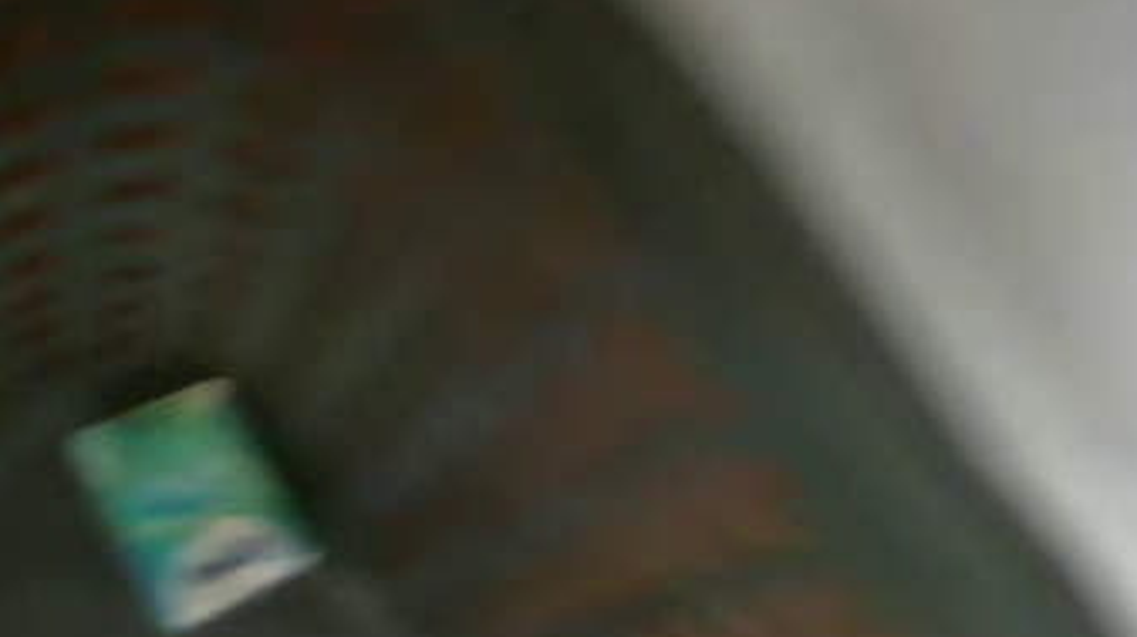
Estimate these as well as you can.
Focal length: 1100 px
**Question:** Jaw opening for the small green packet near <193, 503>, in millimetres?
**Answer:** 62mm.

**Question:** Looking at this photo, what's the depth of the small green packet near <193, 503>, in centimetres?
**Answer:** 38.8cm.

